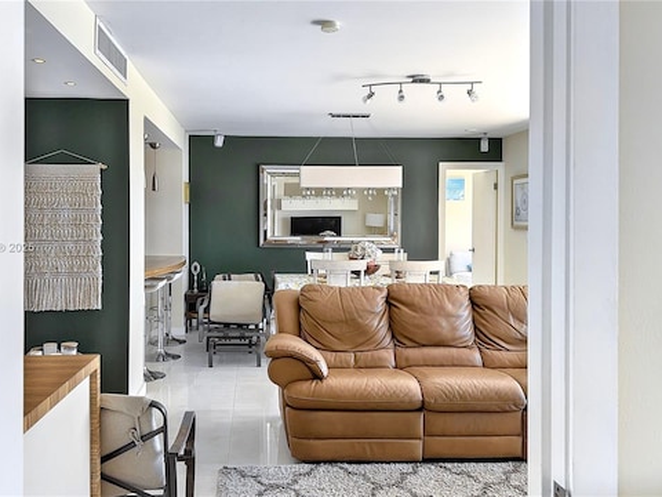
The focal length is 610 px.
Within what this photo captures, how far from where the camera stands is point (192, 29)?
342cm

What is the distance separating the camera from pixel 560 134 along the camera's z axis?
31.9 inches

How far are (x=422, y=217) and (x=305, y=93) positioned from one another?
3310mm

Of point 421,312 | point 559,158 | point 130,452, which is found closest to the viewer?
point 559,158

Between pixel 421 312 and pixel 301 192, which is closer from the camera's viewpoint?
pixel 421 312

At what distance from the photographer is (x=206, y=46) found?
373cm

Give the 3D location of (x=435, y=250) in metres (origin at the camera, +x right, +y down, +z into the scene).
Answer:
(1.35, 0.03, 8.01)

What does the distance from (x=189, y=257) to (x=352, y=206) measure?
2.18m

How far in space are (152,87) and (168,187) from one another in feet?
7.42

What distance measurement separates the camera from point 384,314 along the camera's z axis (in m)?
3.96

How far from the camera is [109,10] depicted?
309 centimetres

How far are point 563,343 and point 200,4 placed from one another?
277 centimetres

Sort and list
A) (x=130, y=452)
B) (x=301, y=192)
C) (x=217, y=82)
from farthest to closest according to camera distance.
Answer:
(x=301, y=192), (x=217, y=82), (x=130, y=452)

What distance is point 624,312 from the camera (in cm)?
81

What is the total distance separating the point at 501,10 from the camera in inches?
126

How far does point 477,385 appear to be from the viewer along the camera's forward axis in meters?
3.30

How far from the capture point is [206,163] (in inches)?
299

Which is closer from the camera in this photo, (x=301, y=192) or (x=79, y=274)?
(x=79, y=274)

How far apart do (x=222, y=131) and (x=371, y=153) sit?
191 cm

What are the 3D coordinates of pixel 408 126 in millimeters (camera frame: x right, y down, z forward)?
(885, -1392, 7032)

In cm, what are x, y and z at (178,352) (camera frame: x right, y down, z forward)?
(-153, 105, 607)

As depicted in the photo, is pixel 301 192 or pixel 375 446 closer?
pixel 375 446

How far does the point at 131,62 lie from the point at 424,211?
4.73 meters
